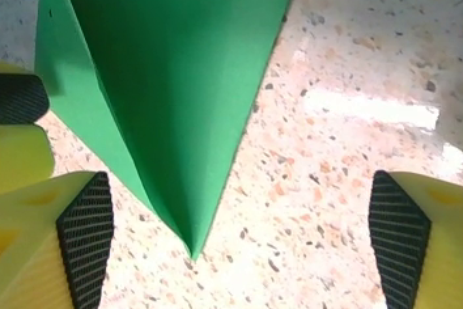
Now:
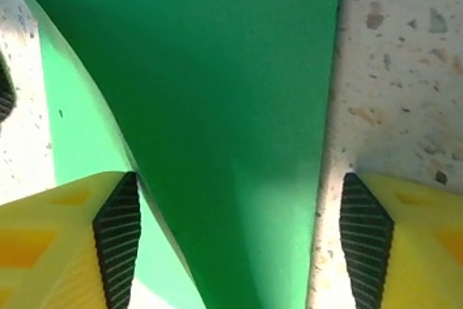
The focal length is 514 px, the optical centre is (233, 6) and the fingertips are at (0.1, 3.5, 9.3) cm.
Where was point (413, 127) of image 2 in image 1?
[406, 47]
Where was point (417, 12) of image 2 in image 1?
out of view
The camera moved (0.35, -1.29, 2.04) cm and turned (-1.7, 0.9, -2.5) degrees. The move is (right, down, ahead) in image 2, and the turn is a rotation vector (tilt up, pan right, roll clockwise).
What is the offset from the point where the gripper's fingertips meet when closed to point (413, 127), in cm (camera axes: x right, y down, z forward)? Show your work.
Match in image 1: (406, 47)
Lens distortion: small
With the camera's turn undone = (406, 47) rotated by (1.7, -0.9, 2.5) degrees = (395, 39)
Disparity in y = 39 − 127 = -88 px
Pixels from centre = 39 − 6 = 33 px
Depth = (focal length × move down − pixels from centre × move ahead) / disparity = (514 × (-1.29) − 33 × 2.04) / (-88) = (-663.06 − 67.32) / (-88) = -730.38 / (-88) = 8.3 cm
Right of the camera = (x − centre x) × depth / focal length = (413 − 233) × 8.3 / 514 = 2.9 cm
Down from the camera = (y − centre y) × depth / focal length = (127 − 6) × 8.3 / 514 = 2.0 cm
Offset = (right, down, depth) − fingertips = (2.9, 2.0, 8.3) − (0.1, 3.5, 9.3) = (2.8, -1.5, -1.0) cm
Between the fingers? maybe
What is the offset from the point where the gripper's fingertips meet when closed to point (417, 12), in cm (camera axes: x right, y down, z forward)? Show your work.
Match in image 1: out of view, so can't triangulate
Depth ≈ 7.7 cm
Right of the camera = (x − centre x) × depth / focal length = (417 − 233) × 7.7 / 514 = 2.8 cm
Down from the camera = (y − centre y) × depth / focal length = (12 − 6) × 7.7 / 514 = 0.1 cm
Offset = (right, down, depth) − fingertips = (2.8, 0.1, 7.7) − (0.1, 3.5, 9.3) = (2.7, -3.4, -1.6) cm
Between the fingers? no
